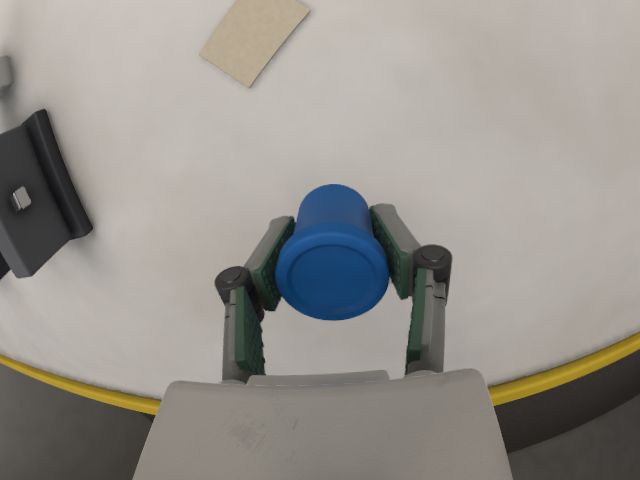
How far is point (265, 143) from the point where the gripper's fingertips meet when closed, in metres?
0.149

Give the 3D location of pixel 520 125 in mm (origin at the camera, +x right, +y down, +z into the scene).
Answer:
(197, -113, 233)

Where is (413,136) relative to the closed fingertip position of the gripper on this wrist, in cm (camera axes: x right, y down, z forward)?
(7.7, -9.3, 9.3)

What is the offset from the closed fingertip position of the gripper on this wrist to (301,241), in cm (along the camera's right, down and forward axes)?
(-1.5, 0.1, -4.4)

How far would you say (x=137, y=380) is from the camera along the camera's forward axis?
547 mm

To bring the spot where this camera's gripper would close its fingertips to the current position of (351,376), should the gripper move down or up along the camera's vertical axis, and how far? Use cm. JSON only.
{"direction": "down", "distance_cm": 3.3}

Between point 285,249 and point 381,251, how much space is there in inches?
1.50

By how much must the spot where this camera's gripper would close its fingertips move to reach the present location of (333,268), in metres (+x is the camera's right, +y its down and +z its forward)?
(-0.002, 0.012, -0.036)

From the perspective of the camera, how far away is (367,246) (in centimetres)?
11.3

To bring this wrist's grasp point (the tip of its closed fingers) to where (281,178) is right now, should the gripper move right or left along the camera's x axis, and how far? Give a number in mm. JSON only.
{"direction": "left", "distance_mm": 45}

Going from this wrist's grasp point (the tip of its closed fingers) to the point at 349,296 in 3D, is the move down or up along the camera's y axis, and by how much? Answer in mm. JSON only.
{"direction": "down", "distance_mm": 26}

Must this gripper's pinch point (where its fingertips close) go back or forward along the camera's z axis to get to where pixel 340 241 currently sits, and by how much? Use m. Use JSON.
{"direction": "back", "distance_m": 0.046}

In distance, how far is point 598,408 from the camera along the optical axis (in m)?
2.661

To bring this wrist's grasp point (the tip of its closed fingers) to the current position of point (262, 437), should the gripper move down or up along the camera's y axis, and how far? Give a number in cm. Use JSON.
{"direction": "down", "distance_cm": 4.0}

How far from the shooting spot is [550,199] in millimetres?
270

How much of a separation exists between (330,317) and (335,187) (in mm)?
68

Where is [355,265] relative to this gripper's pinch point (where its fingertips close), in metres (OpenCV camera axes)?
(0.007, 0.011, -0.038)

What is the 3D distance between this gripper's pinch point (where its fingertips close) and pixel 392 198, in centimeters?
14.8

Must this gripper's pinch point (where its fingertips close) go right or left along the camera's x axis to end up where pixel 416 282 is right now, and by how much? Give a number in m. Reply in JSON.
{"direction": "right", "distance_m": 0.026}

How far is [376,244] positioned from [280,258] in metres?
0.039
